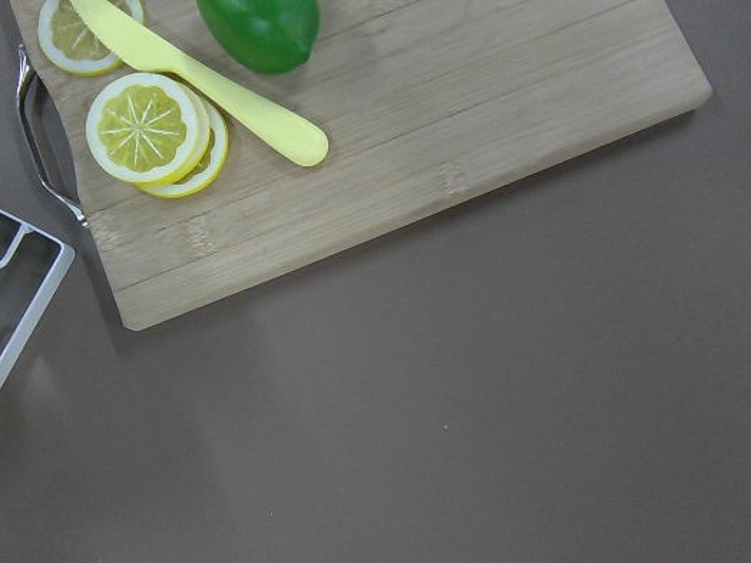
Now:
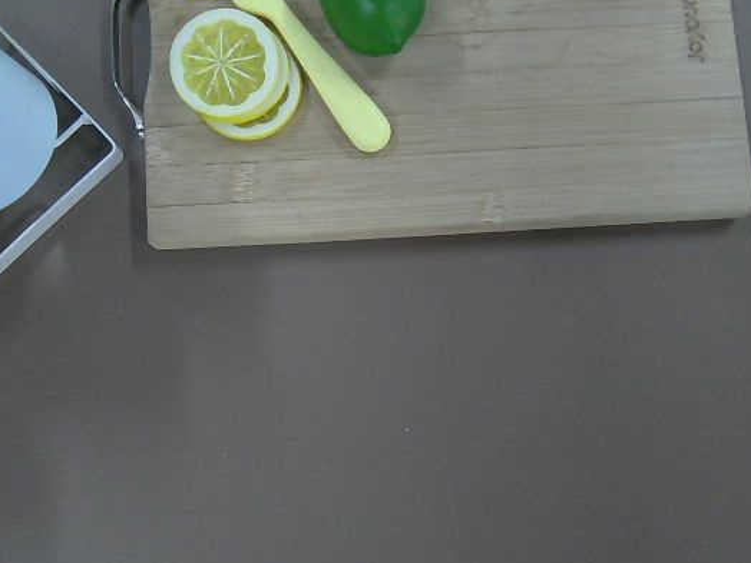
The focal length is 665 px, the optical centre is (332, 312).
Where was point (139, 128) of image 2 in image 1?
[81, 219]
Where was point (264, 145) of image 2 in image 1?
[208, 194]
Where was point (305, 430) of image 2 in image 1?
[343, 462]
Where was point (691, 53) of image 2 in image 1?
out of view
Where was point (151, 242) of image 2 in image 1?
[128, 326]
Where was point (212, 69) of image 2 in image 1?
[132, 137]
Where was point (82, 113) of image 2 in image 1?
[21, 224]
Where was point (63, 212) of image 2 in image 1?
[33, 326]
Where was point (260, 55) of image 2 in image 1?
[174, 108]
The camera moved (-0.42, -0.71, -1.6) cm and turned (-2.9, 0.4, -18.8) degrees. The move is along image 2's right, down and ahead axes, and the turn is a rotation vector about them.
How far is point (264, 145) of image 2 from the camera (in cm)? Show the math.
In image 1: (208, 194)
Lens distortion: small
Corrected for the turn = (208, 194) rotated by (2.9, -0.4, 18.8) degrees = (253, 124)
Shift in y = 124 - 145 = -21 px
Pixels from centre = 124 - 312 = -188 px
Depth = (focal length * move down - pixels from centre * move ahead) / shift = (665 * (-0.71) - (-188) * (-1.6)) / (-21) = (-472.15 - 300.8) / (-21) = -772.95 / (-21) = 36.8 cm
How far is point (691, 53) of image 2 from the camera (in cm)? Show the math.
In image 1: out of view, so can't triangulate
Estimated depth: about 36.6 cm
